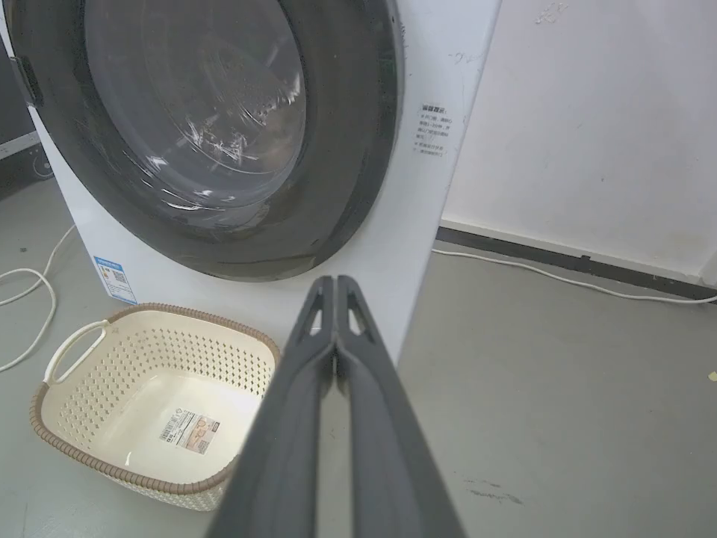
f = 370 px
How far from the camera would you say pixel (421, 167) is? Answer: 382 mm.
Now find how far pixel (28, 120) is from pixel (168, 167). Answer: 935 mm.
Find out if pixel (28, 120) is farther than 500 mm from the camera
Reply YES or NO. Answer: YES.
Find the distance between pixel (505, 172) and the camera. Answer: 898 mm.
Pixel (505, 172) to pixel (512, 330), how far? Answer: 370 mm.
